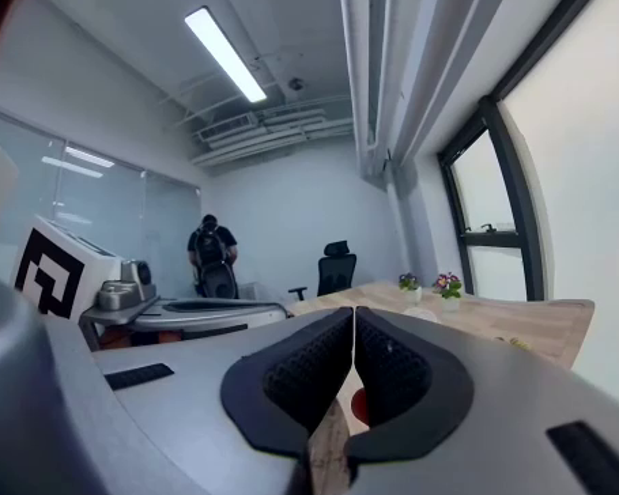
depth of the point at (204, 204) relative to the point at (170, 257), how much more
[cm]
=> Around 72 cm, I think.
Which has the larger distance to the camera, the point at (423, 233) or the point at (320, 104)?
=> Probably the point at (320, 104).
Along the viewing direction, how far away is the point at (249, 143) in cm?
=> 299 cm from the camera.
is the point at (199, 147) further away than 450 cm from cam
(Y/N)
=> N.
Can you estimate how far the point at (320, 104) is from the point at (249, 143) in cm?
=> Around 127 cm.
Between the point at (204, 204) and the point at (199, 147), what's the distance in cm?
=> About 106 cm, straight-line.
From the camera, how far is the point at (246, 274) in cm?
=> Depth: 350 cm.
